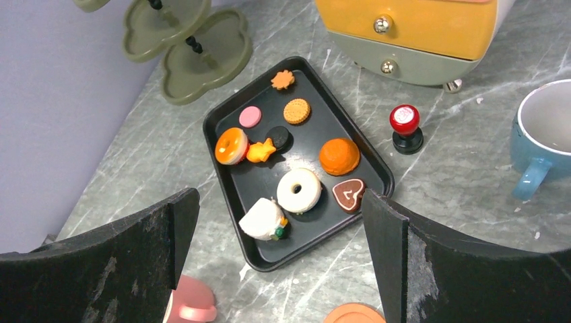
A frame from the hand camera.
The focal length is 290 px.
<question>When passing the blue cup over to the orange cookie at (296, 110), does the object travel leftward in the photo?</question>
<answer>yes</answer>
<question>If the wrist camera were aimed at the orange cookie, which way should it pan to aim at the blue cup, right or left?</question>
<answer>right</answer>
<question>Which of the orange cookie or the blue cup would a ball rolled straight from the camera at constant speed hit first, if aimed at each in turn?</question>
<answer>the blue cup</answer>
